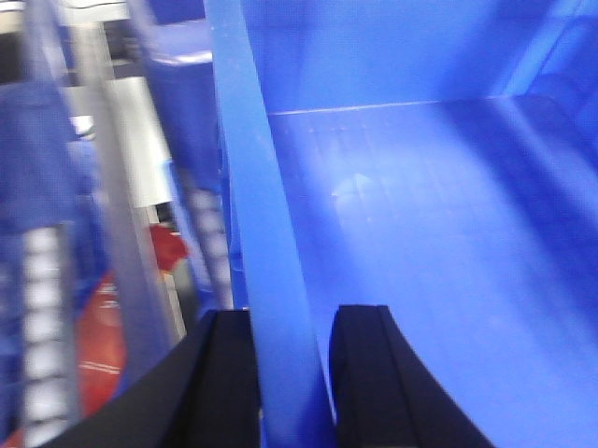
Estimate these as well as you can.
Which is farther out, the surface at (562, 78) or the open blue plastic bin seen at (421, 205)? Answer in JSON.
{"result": "surface at (562, 78)"}

